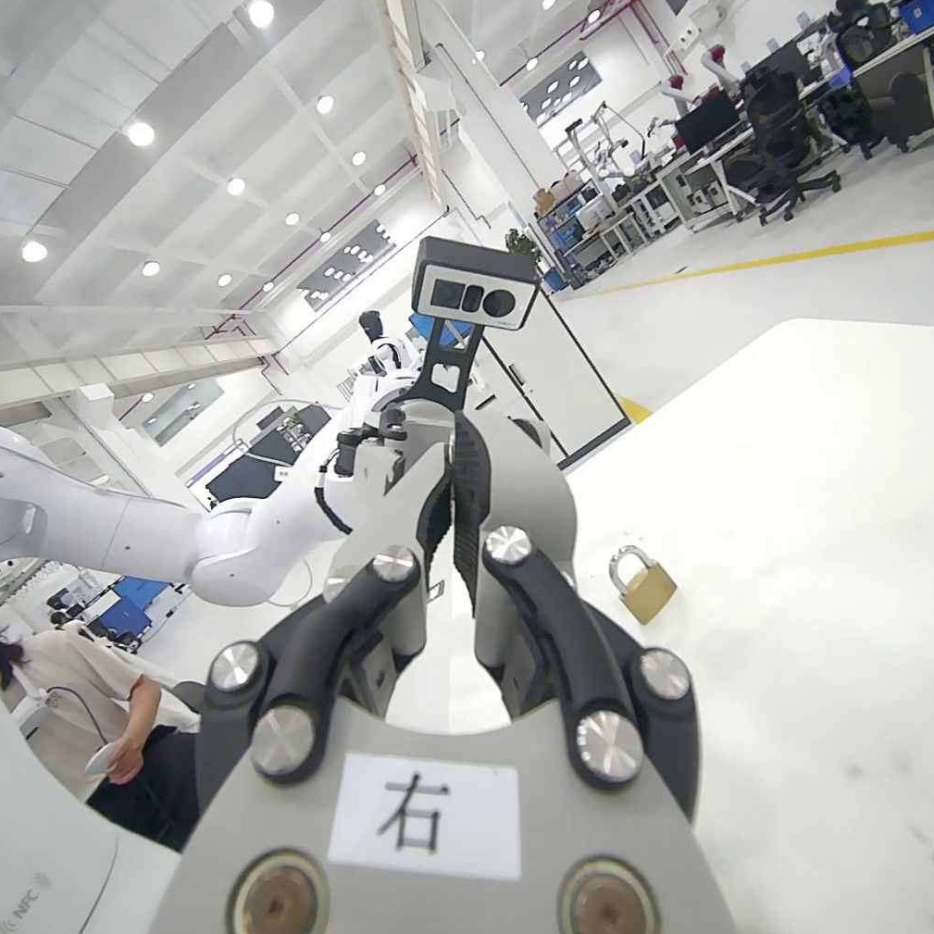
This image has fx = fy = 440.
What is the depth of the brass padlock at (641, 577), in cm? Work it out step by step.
Actual size: about 4.3 cm
Edge pixels: (620, 599), (657, 562)
Apparent size = sqrt((657 - 620)^2 + (599 - 562)^2) = 52 px
Distance from the camera = focal length * actual size / apparent size = 440 * 4.3 / 52 = 36.4 cm
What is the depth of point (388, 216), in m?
6.377
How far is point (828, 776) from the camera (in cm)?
20.0
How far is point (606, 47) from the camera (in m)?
5.848
